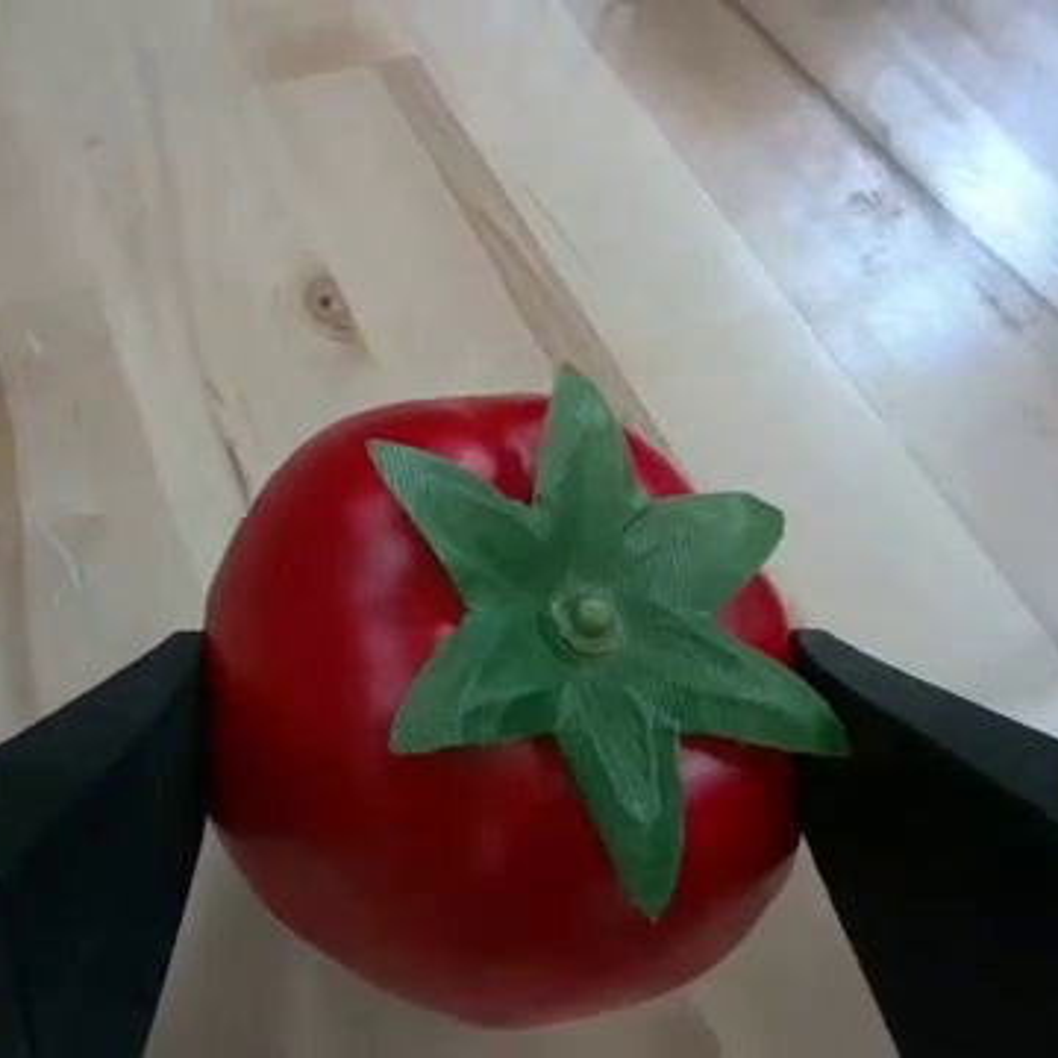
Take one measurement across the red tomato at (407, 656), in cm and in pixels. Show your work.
Physical span ≈ 6.2 cm
Edge pixels: (280, 468), (640, 998)
Span in the image = √((640 − 280)² + (998 − 468)²) = 641 px
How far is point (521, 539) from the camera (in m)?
0.088
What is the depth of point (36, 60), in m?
0.212
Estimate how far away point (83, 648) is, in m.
0.146
